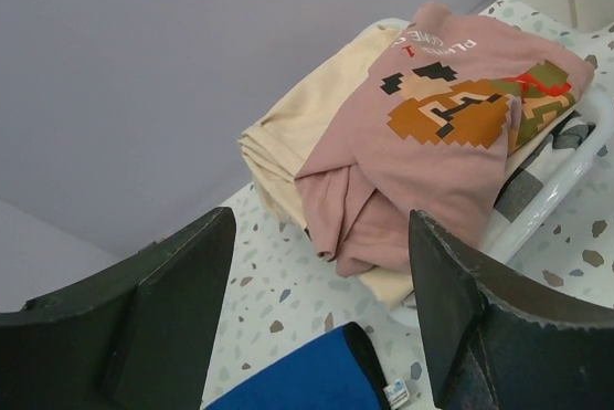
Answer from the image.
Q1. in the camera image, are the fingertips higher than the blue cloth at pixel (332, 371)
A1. Yes.

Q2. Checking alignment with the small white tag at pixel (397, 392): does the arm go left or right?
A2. My answer: right.

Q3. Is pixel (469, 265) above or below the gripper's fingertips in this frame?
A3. In the frame, pixel (469, 265) is below the gripper's fingertips.

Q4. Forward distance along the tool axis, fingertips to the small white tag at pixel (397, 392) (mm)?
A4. 15 millimetres along the approach axis.

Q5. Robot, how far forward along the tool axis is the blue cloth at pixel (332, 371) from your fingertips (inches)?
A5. Still 1.6 inches.

